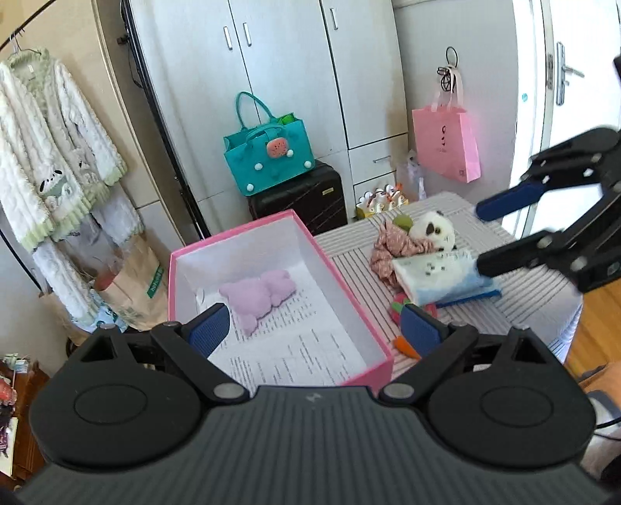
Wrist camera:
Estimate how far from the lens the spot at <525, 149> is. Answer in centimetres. About 73.8 cm
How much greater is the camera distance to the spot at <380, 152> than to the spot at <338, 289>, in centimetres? About 100.6 cm
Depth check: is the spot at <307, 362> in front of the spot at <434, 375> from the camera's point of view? No
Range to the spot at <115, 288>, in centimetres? About 91.0 cm
